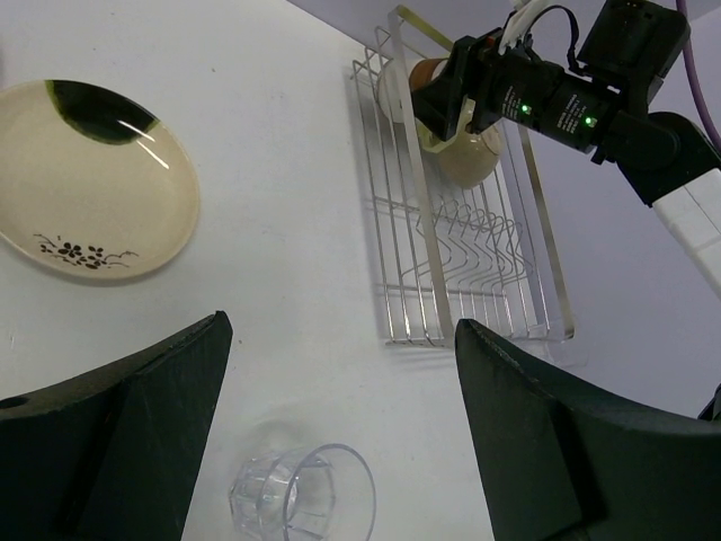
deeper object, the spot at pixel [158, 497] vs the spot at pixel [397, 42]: the spot at pixel [397, 42]
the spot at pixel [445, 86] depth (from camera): 43.4 cm
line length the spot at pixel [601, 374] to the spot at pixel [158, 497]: 82.5 cm
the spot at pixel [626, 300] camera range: 74.2 cm
